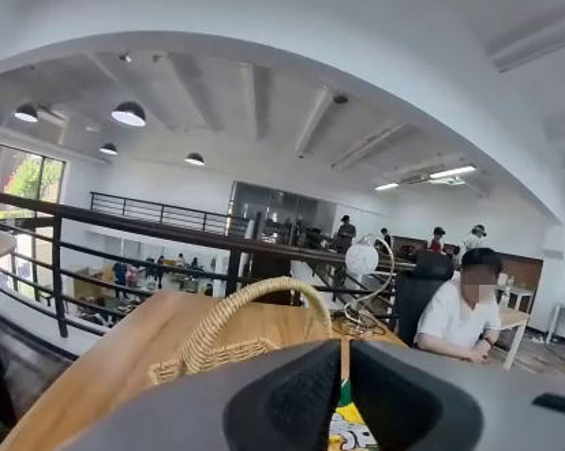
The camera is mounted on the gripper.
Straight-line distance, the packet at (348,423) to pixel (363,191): 6.46 m.
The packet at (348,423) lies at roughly 0.31 m from the camera.
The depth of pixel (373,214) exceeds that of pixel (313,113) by 1.63 m.
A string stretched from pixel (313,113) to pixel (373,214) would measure 3.39 m.
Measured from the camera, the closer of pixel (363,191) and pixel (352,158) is pixel (352,158).
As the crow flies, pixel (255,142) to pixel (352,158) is 2.96 m.
